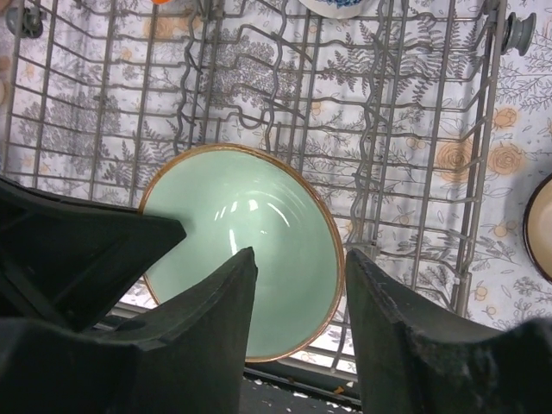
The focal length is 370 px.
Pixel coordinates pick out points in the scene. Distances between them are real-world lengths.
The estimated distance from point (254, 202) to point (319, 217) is 4.3 cm.
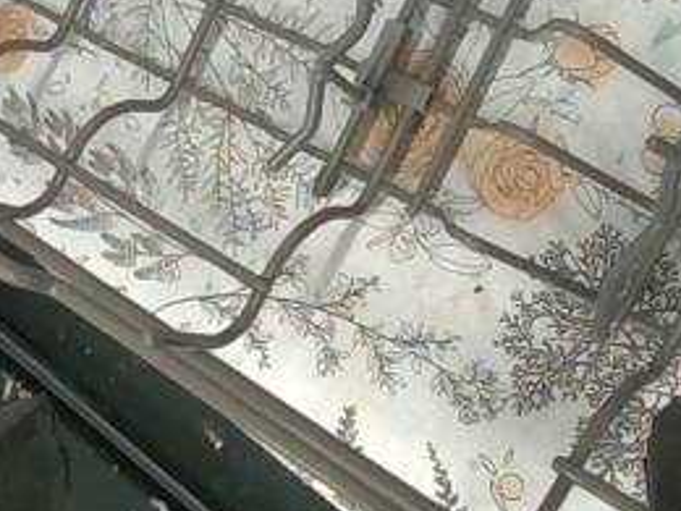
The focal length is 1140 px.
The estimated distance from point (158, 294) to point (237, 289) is 3.2 cm.
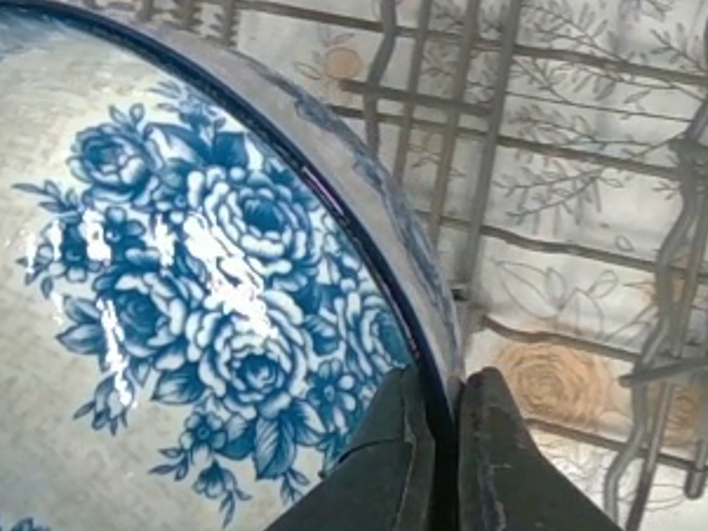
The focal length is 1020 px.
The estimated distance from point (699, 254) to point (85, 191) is 18.8 cm.
